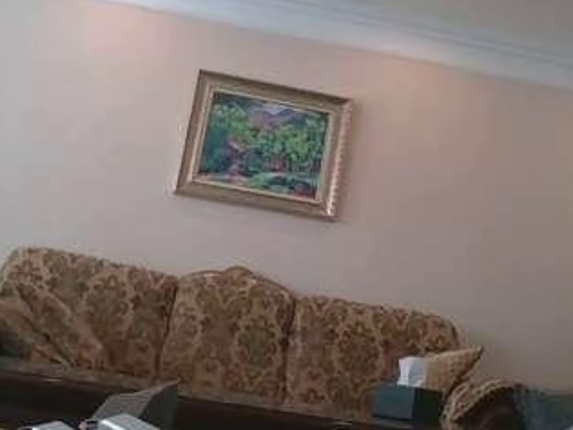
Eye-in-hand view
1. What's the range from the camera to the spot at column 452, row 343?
approx. 304.6 centimeters
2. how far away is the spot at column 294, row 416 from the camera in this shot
approx. 124.9 centimeters
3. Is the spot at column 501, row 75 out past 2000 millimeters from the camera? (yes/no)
yes
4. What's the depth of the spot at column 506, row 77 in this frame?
approx. 367.4 centimeters
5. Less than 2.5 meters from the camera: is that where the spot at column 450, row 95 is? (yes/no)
no
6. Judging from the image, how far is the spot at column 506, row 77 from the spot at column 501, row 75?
approx. 3.0 centimeters
